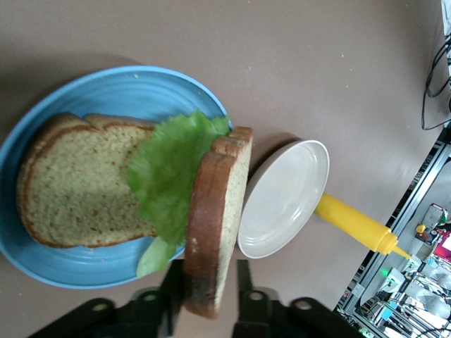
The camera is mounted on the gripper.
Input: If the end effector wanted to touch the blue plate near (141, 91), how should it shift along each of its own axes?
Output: 5.5 cm to the left, then 11.9 cm up, then 5.5 cm forward.
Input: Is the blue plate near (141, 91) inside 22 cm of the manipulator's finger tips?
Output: Yep.
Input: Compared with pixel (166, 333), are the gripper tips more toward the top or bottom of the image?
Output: Top.
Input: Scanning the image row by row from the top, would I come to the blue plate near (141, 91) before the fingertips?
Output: Yep.
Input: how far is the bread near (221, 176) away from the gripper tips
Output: 7.3 cm.
